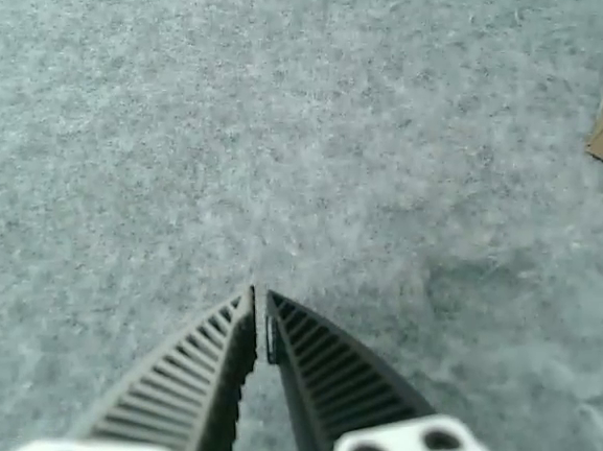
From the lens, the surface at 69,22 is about 25 cm away.
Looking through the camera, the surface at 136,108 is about 22 cm away.
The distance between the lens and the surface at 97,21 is 25 cm.
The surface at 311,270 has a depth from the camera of 19 cm.
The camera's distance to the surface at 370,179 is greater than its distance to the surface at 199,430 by 12 cm.
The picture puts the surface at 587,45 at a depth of 23 cm.
